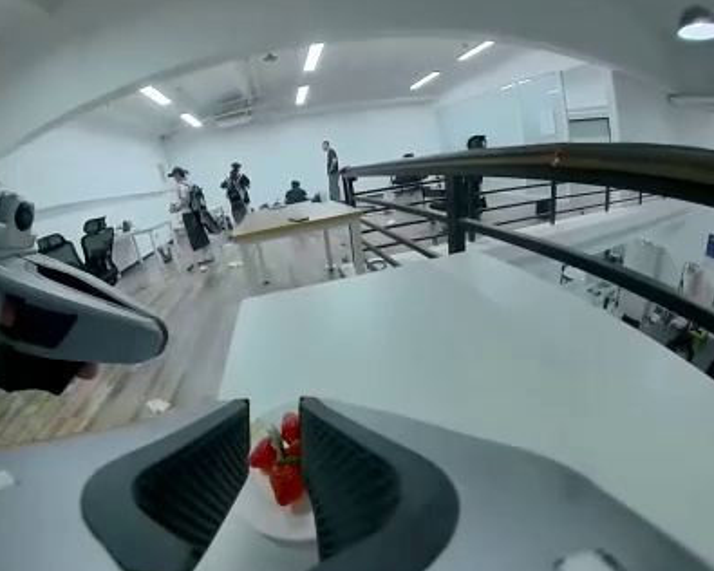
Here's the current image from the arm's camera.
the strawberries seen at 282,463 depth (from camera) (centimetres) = 21.1
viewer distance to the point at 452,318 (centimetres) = 46.0
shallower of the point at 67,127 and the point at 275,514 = point at 275,514
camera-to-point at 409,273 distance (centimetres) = 63.6
